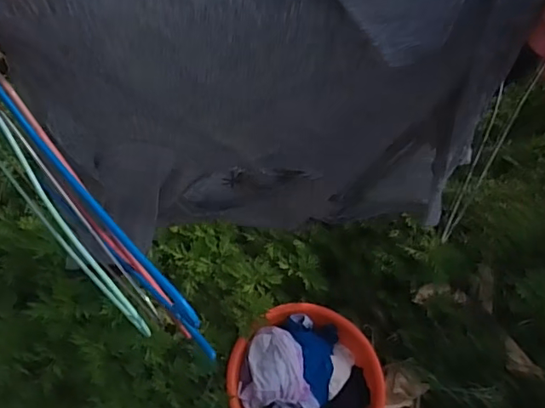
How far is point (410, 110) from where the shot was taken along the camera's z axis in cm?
41.0

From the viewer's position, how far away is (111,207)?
501 millimetres

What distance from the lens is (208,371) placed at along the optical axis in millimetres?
1123

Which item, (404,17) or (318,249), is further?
(318,249)

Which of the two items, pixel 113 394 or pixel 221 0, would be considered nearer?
pixel 221 0

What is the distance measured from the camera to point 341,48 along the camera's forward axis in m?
0.356

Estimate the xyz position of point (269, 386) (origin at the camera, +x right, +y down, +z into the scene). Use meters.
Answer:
(-0.014, 0.405, 1.172)

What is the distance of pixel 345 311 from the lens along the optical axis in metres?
1.388

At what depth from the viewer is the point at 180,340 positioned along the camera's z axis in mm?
1119

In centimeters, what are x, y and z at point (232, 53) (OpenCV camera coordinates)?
(-2.9, -10.7, 35.0)

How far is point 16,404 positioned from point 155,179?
26.13 inches

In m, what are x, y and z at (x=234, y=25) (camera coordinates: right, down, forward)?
(-0.027, -0.121, 0.332)

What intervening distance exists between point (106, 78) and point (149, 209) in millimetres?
168

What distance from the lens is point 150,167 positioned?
17.95 inches

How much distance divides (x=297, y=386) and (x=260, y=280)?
0.826ft

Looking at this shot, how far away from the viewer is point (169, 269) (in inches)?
45.92

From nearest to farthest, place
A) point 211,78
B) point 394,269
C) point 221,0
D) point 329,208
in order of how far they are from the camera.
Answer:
point 221,0, point 211,78, point 329,208, point 394,269

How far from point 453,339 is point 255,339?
1.519ft

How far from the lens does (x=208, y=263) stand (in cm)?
116.1

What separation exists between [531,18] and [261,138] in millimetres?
214

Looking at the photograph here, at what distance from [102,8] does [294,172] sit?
0.788 ft

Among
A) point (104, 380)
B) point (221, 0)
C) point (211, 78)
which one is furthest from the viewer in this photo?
point (104, 380)
